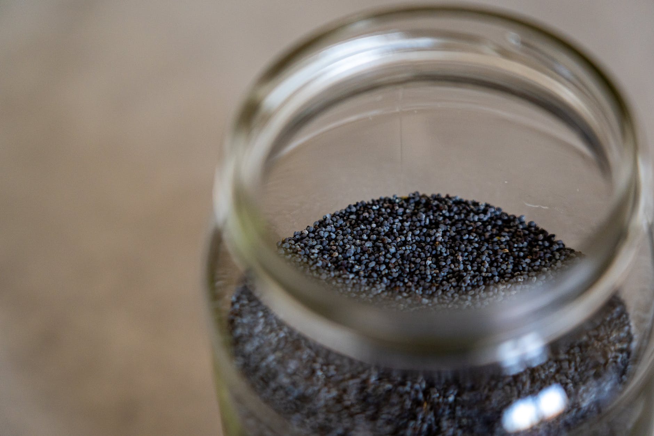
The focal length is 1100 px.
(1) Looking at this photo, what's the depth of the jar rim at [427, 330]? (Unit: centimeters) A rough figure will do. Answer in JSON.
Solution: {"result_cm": 14}
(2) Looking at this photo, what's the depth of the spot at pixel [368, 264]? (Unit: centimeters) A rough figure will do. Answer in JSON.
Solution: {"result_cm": 18}
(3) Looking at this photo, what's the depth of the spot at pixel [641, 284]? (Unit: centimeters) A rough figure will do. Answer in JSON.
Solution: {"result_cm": 18}
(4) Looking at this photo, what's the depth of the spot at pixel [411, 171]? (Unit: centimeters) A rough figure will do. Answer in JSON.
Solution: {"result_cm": 20}
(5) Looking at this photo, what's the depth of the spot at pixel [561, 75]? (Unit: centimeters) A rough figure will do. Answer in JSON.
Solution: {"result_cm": 18}
